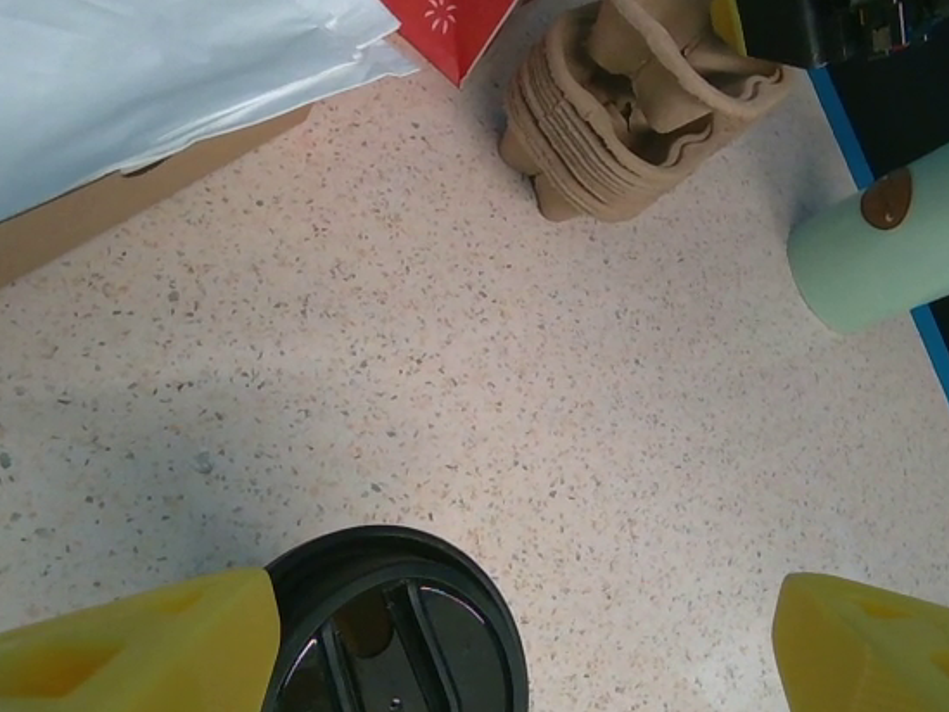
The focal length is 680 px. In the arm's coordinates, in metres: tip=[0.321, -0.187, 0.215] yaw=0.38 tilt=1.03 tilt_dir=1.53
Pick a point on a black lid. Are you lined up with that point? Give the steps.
Black lid: at (401, 666)
Going straight down, the gripper lands at: (330, 626)
Error right in the picture ~ 0.021 m
Error up in the picture ~ -0.009 m
Picture right, in the arm's axes = (cos(yaw), sin(yaw)) = (cos(0.38), sin(0.38)) = (0.929, 0.371)
Picture up, in the arm's axes = (-sin(yaw), cos(yaw)) = (-0.371, 0.929)
Move = error right * picture right + error up * picture up = 0.021 * (0.929, 0.371) + (-0.009) * (-0.371, 0.929) = (0.023, -0.001) m
Target = tip + move = (0.321, -0.187) + (0.023, -0.001) = (0.344, -0.188) m
Length of the move = sqrt(0.023**2 + (-0.001)**2) = 0.023 m
Lined up (within 0.02 m)? 0.023 >= 0.02, so no
